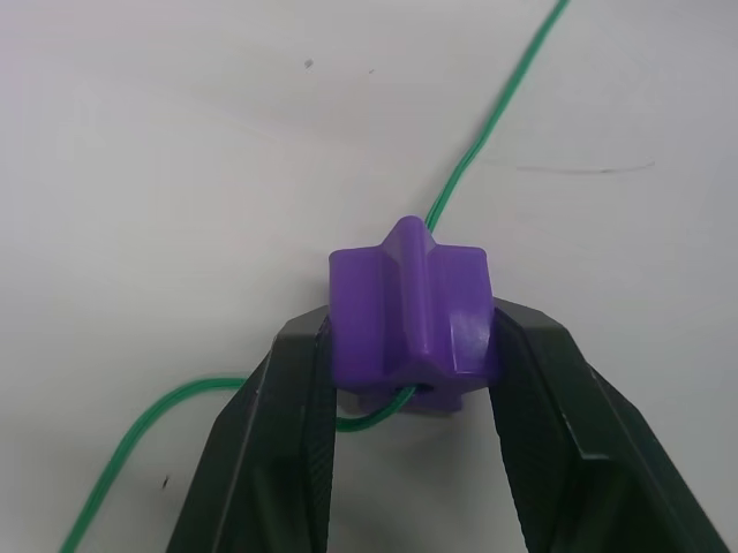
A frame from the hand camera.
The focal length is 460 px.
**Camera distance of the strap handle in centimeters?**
No strap handle visible.

**Depth of the spot at (355, 413) minus depth of the purple block located at (411, 313) in centimeters?**
2.0 centimeters.

**Given 5.1 centimeters, is the spot at (548, 384) nearer the camera than that?**
No.

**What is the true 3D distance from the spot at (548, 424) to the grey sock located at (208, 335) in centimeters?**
Can't see any grey sock.

